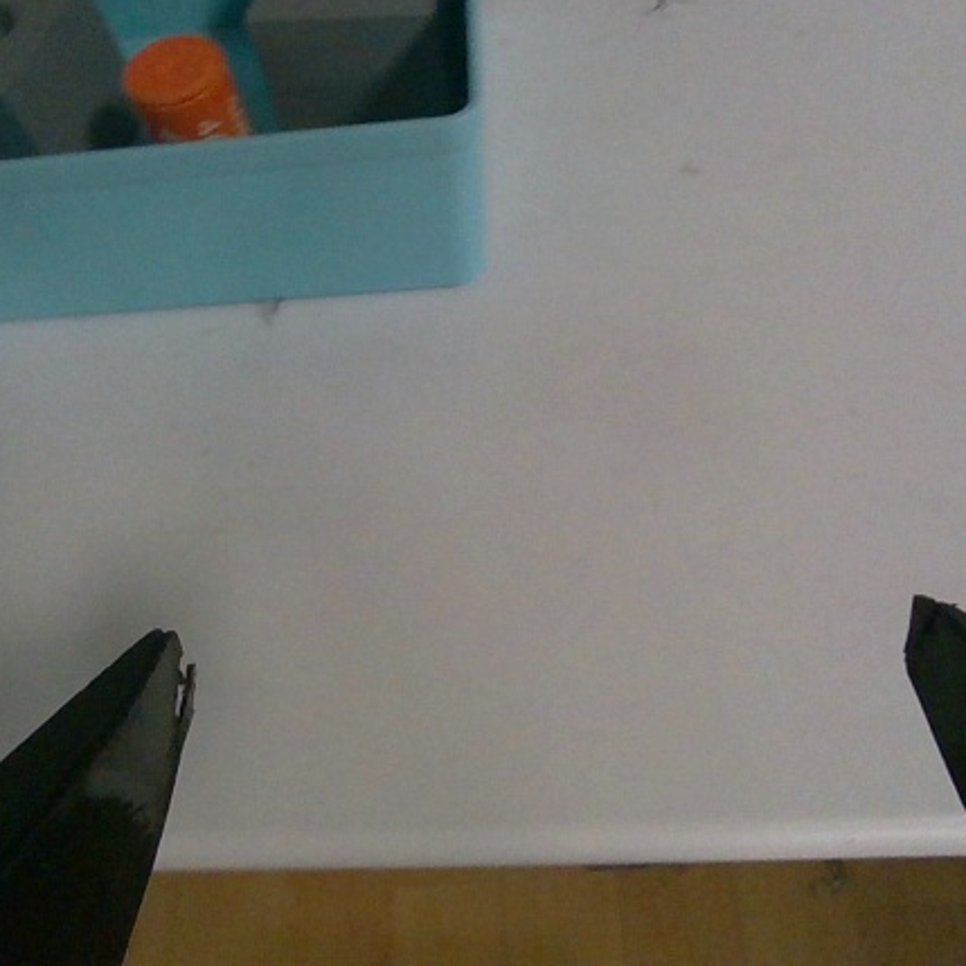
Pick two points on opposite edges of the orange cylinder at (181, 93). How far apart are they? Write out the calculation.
Actual size ≈ 4.2 cm
Opposite edges: (139, 109), (230, 76)
Size in the image = √((230 - 139)² + (109 - 76)²) = 97 px
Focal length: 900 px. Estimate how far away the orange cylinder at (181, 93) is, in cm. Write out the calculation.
Depth = focal length × actual size / size in the image = 900 × 4.2 / 97 = 39.0 cm
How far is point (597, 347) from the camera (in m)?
0.40
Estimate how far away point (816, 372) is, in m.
0.38
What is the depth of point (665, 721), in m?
0.31
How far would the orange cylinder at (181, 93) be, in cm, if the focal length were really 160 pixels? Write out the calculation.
Depth = focal length × actual size / size in the image = 160 × 4.2 / 97 = 6.9 cm
